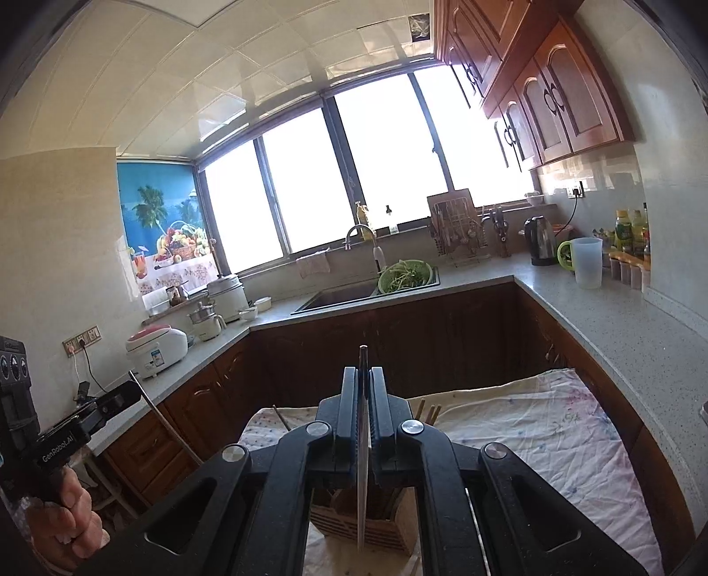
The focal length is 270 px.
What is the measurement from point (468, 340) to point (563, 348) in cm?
60.2

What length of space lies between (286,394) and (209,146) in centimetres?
222.0

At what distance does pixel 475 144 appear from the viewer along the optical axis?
1.544 meters

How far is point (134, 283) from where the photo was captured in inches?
50.05

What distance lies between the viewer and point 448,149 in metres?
1.610

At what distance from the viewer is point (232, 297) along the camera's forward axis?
68.39 inches

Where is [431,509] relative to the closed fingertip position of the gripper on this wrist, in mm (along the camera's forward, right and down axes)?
(-85, 14, 7)

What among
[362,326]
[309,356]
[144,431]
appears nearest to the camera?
[144,431]

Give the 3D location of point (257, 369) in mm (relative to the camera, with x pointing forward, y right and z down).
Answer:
(1507, -605, 386)

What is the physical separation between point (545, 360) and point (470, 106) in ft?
4.991

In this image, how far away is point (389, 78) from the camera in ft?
4.943

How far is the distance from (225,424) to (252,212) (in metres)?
1.677

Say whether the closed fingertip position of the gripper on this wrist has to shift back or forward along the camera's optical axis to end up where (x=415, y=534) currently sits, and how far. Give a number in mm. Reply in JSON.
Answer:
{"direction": "forward", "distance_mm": 126}

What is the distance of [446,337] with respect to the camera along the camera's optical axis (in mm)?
1251

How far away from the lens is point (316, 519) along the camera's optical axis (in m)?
0.281

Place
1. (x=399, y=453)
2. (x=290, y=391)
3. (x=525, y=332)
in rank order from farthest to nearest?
(x=290, y=391)
(x=525, y=332)
(x=399, y=453)

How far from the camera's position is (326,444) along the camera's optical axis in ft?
0.241

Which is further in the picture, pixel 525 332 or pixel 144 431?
pixel 525 332

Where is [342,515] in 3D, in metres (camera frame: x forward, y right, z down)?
(0.241, -0.020, 0.240)

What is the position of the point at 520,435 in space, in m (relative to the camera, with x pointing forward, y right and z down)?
(0.381, 0.285, 0.233)

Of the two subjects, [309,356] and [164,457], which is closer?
[164,457]

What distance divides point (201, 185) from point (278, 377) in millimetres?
1890

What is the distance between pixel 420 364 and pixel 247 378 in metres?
0.949

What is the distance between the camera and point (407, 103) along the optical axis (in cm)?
156.1

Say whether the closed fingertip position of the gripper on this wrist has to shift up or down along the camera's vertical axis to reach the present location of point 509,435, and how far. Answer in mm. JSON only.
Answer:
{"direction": "down", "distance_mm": 198}

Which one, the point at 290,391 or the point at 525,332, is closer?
the point at 525,332

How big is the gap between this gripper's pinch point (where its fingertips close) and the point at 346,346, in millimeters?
1273
